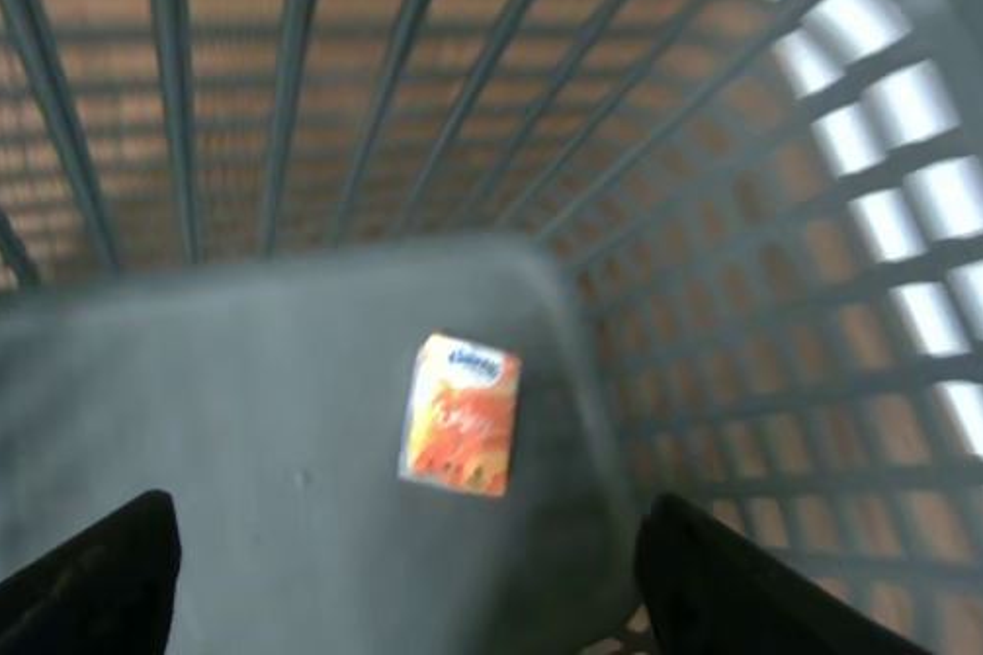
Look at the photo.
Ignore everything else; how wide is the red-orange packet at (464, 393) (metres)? It measures about 0.06 metres.
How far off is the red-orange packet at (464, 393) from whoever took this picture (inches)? The red-orange packet at (464, 393) sits about 13 inches away.
